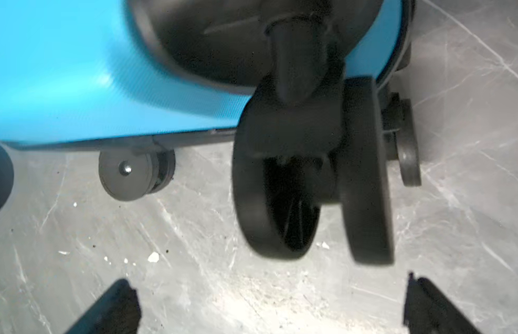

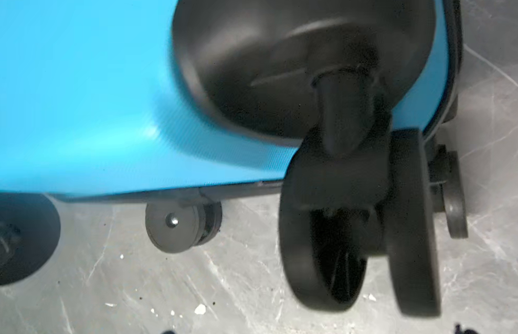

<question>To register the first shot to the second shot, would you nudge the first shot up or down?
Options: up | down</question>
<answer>down</answer>
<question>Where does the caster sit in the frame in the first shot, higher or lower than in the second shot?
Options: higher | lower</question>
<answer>higher</answer>
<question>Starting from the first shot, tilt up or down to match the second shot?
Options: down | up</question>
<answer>up</answer>
